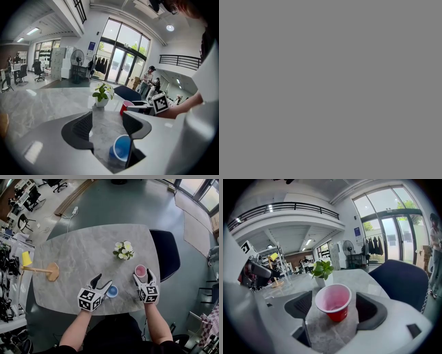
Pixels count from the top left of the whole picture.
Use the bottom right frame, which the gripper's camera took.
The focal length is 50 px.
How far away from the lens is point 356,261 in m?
2.679

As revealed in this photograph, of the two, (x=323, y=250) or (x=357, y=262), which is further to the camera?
(x=323, y=250)

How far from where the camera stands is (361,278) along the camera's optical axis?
0.271m

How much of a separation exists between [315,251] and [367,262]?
4.622 meters

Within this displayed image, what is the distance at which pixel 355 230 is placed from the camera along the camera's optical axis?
7.685 feet

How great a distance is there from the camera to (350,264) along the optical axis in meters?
3.012

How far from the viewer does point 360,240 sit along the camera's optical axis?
93.46 inches

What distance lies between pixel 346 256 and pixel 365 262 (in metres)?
1.108

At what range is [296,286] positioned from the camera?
32.2cm

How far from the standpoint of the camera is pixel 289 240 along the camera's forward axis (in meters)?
2.600

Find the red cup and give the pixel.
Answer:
[334, 302]

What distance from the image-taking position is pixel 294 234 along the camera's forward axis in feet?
7.426

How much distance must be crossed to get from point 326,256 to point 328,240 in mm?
1606

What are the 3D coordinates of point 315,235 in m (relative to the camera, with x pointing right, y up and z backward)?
(-1.296, 2.308, -3.323)

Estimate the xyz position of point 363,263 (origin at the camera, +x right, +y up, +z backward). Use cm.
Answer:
(166.8, 18.8, -263.4)

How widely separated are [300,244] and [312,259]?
181.9 cm

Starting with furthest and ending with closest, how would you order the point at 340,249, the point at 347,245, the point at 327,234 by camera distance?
1. the point at 327,234
2. the point at 340,249
3. the point at 347,245

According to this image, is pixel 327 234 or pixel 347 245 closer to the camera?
pixel 347 245
